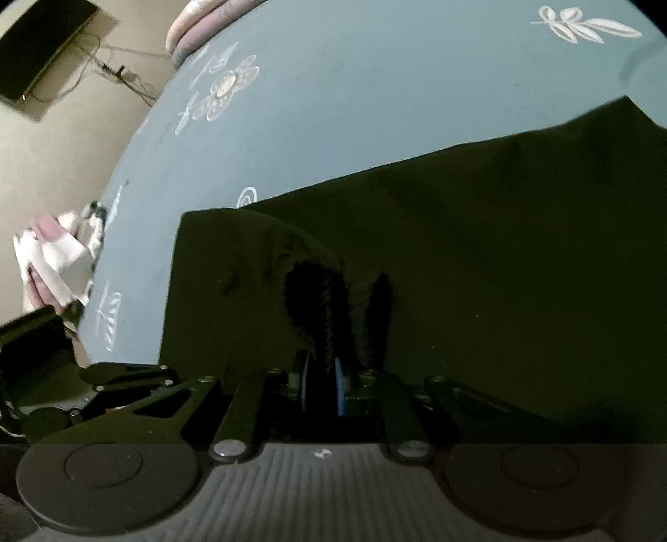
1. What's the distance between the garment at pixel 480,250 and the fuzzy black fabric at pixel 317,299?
87 mm
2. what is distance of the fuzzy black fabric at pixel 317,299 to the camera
150 mm
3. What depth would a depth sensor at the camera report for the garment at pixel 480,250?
142 mm
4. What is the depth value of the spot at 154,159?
546 mm
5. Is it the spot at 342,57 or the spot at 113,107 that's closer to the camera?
The spot at 342,57
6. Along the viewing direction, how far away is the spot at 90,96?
1044 mm
